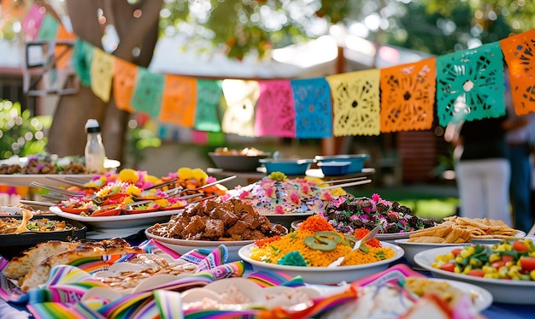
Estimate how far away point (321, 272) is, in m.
1.29
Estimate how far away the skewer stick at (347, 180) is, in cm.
246.5
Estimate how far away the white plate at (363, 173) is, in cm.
287.7
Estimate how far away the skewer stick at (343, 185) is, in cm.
222.5
